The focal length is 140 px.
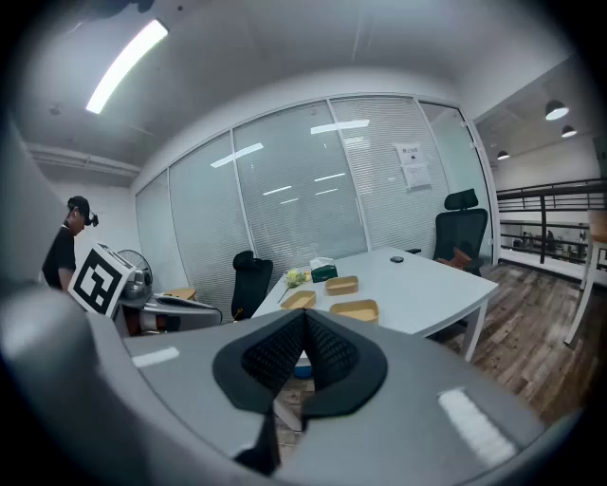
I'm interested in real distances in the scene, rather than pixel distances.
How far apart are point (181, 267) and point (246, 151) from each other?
160.1 cm

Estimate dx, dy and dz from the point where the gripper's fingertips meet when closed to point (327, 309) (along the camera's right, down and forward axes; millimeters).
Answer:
(94, 242, 439)

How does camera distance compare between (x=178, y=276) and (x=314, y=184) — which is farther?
(x=178, y=276)

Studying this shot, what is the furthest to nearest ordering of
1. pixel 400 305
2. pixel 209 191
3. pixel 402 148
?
pixel 209 191, pixel 402 148, pixel 400 305

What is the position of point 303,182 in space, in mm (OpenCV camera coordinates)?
(-30, -503, 1260)

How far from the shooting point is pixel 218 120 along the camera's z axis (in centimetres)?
127.3

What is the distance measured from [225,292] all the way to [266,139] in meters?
1.703

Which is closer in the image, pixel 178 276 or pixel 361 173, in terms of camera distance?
pixel 361 173

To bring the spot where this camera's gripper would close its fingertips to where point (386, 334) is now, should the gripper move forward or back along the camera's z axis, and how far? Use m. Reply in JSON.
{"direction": "back", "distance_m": 0.044}

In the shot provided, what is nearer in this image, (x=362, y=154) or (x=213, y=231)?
(x=362, y=154)

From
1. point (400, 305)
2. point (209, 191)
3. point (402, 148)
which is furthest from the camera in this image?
point (209, 191)

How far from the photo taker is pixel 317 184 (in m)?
1.250

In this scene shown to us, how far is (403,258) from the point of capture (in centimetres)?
79.3

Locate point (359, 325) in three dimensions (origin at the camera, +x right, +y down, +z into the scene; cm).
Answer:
(3.4, 5.5, 7.9)

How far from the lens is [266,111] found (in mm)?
1198

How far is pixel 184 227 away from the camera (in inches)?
55.70

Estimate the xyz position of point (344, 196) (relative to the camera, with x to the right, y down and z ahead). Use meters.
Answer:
(0.345, -0.376, 1.236)

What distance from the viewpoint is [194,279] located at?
1466 millimetres

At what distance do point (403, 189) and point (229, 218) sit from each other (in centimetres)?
174.4

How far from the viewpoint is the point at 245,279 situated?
1.211 m

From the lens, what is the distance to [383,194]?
1.201 metres

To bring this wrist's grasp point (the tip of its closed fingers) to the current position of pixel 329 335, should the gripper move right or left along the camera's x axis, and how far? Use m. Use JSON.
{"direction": "right", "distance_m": 0.022}

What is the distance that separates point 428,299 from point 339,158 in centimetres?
126.0

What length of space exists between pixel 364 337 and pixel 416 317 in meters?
0.455

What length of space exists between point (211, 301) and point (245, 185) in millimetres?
1403

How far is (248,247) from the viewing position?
1.359 meters

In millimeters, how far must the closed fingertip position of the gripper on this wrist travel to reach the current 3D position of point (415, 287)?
620
